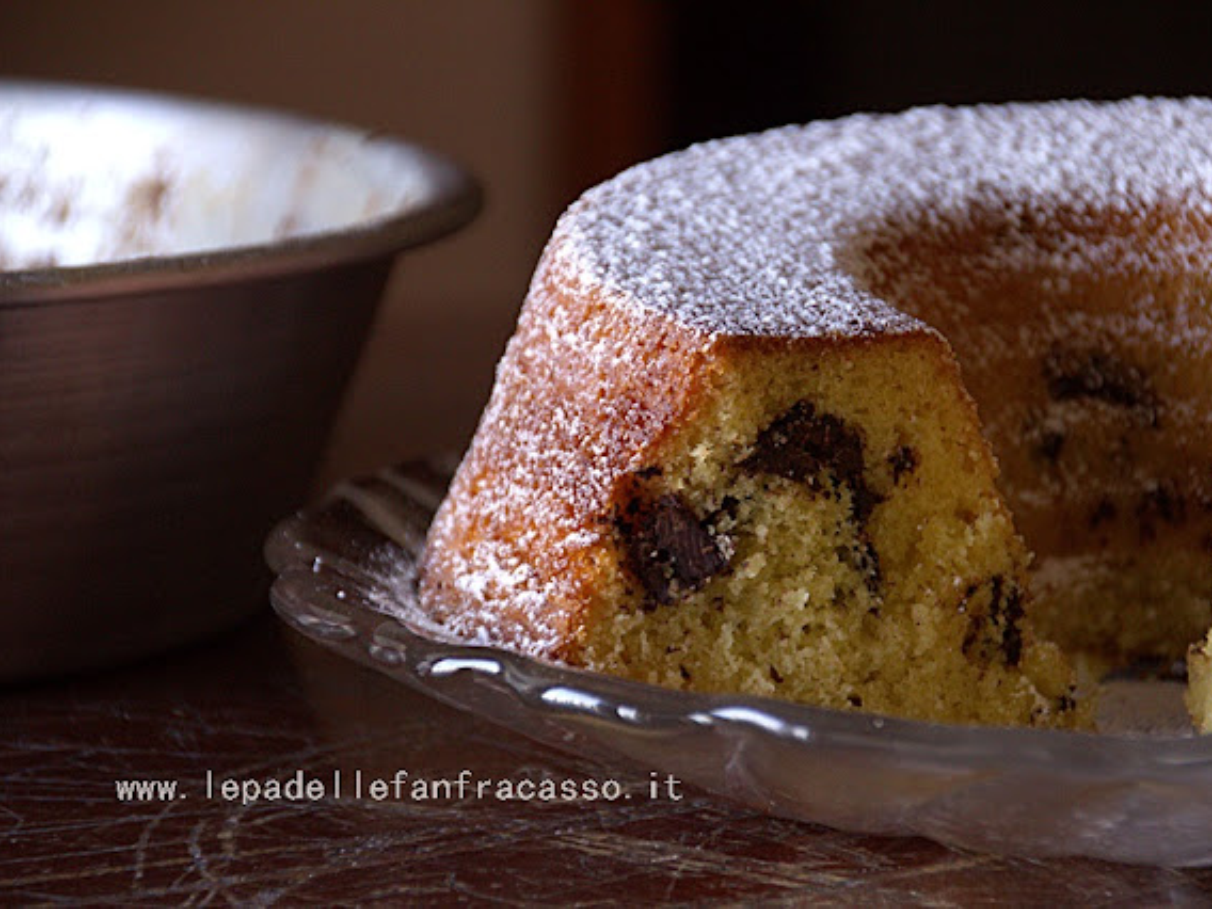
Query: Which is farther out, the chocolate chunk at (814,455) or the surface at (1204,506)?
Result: the surface at (1204,506)
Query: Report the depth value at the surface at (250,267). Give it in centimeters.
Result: 61.8 centimeters
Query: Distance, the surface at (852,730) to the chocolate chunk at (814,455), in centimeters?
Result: 8.8 centimeters
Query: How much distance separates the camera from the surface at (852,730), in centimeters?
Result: 49.7 centimeters
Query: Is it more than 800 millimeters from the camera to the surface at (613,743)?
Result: no
